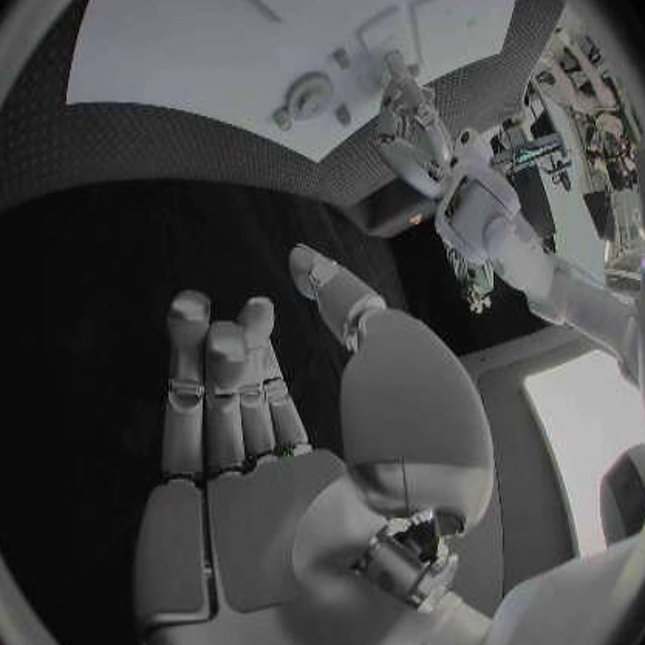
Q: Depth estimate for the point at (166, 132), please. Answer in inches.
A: 6.0 in
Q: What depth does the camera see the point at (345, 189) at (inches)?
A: 23.8 in
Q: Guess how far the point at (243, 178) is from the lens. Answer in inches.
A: 12.6 in
